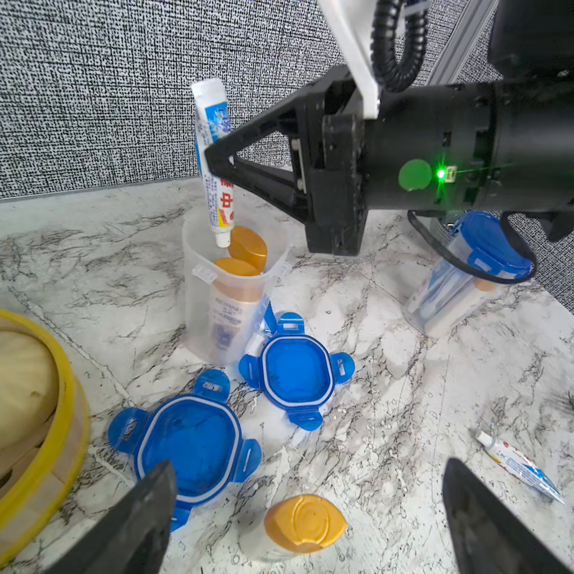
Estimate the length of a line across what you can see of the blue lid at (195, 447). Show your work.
Physical span ≈ 8.3 cm
Edge pixels: (163, 403), (224, 487)
Apparent span = √((224 − 163)² + (487 − 403)²) = 104 px
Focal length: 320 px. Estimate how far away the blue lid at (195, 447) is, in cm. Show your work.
Distance = focal length × physical span ÷ apparent span = 320 × 8.3 ÷ 104 = 25.5 cm
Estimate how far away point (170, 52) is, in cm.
40.0
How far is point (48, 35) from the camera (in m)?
0.33
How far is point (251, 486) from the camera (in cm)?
26.8
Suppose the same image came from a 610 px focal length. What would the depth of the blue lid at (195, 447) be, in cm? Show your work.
Distance = focal length × physical span ÷ apparent span = 610 × 8.3 ÷ 104 = 48.7 cm
